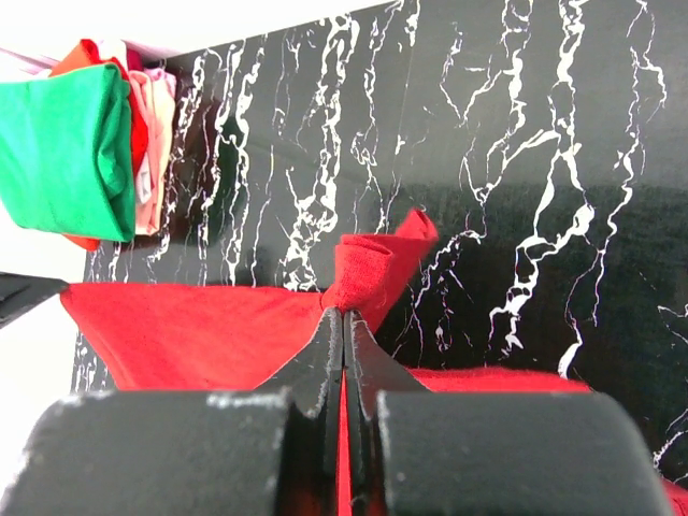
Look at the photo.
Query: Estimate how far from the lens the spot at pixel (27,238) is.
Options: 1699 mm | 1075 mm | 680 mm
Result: 680 mm
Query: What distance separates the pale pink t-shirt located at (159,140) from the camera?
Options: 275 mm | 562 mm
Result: 562 mm
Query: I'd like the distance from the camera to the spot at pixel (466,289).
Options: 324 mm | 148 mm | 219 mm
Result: 324 mm
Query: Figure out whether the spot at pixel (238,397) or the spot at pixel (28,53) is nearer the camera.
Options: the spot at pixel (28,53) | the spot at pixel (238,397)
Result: the spot at pixel (238,397)
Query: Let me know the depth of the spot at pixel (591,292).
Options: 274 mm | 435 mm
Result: 274 mm
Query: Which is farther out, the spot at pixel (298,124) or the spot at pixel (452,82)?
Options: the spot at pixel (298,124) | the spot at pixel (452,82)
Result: the spot at pixel (298,124)
